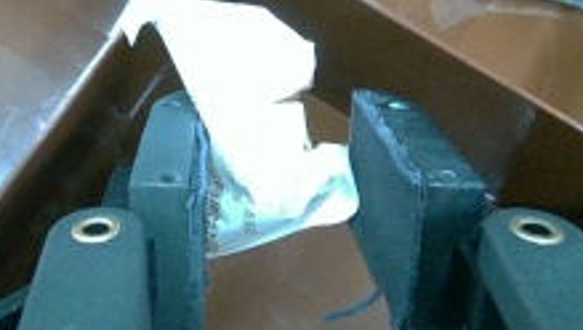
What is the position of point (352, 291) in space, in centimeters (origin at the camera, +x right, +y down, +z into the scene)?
(1.5, 3.1, 14.9)

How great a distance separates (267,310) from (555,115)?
77 mm

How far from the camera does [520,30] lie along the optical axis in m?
0.179

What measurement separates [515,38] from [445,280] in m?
0.120

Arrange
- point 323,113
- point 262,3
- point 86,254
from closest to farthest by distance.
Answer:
point 86,254
point 262,3
point 323,113

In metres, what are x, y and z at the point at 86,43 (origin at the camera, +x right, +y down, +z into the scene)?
(-0.055, -0.032, 0.147)

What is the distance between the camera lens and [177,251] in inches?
2.93

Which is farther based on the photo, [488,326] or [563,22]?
[563,22]

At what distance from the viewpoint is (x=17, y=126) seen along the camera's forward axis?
0.454 feet

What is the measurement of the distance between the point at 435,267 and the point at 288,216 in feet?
0.088

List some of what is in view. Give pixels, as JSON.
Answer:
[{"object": "crumpled white paper packet", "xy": [251, 78]}]

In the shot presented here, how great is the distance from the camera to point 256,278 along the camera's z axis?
145 millimetres

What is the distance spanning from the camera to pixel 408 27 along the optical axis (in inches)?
4.57

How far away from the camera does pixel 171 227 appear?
74mm

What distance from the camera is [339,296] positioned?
14.9 cm

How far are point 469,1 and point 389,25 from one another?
7.2 centimetres

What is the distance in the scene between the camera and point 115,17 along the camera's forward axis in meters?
0.151
